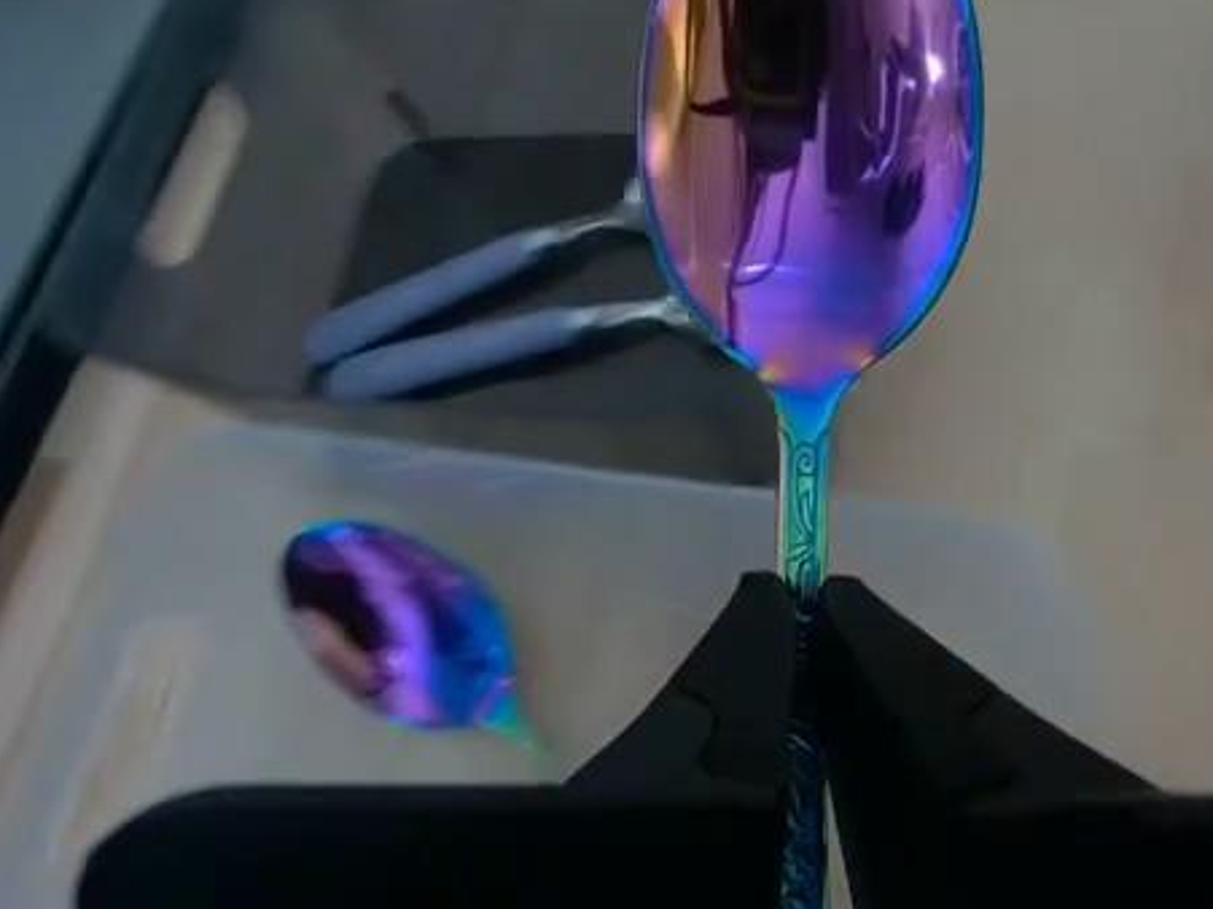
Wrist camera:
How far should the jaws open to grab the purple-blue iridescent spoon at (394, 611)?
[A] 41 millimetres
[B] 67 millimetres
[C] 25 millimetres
[A]
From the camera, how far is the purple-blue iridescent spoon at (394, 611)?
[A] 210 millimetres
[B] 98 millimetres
[A]
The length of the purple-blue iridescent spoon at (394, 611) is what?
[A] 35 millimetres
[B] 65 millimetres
[B]
